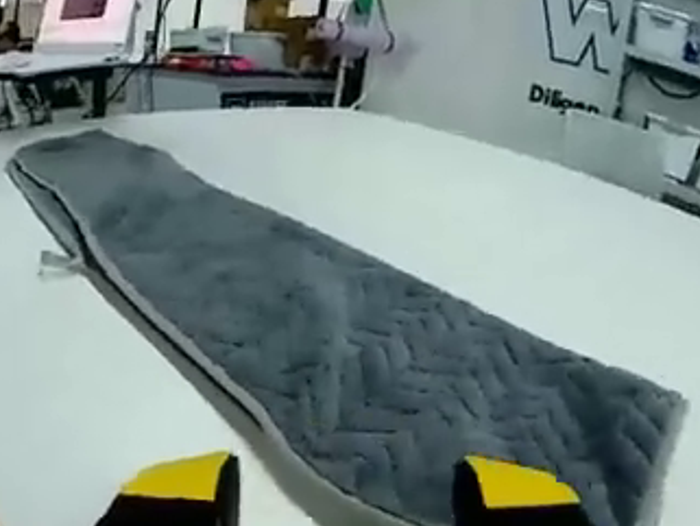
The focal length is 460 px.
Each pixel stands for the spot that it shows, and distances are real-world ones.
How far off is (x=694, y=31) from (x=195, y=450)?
246.4 centimetres

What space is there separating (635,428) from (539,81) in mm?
2757

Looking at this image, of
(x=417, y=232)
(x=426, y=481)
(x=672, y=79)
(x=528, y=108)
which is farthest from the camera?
(x=528, y=108)

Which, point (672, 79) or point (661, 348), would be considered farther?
point (672, 79)

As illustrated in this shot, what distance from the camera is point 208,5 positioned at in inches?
179.79

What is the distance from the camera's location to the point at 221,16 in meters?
4.48

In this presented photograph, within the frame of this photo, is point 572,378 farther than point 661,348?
No

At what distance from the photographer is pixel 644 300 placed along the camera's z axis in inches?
15.52

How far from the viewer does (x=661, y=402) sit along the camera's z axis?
0.18 m

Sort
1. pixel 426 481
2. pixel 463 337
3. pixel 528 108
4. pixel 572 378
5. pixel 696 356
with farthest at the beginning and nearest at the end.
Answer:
pixel 528 108
pixel 696 356
pixel 463 337
pixel 572 378
pixel 426 481

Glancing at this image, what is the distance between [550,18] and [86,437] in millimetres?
2925

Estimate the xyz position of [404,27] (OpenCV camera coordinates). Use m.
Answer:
(0.368, -1.580, 2.784)

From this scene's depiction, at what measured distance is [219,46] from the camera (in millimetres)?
2838

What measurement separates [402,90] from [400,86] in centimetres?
3.4

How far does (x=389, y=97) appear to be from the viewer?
3.02 metres

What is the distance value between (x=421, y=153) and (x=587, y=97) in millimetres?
2067

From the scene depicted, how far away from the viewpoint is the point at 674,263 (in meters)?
0.52

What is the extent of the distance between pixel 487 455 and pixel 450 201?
0.45 m

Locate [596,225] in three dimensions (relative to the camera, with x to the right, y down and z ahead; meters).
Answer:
(0.366, -0.052, 0.612)

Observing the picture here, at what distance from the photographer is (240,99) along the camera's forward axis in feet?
8.17

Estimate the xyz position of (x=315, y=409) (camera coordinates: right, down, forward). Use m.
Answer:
(-0.016, 0.065, 0.198)

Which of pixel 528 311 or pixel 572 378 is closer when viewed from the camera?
pixel 572 378

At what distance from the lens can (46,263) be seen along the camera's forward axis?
0.947 feet
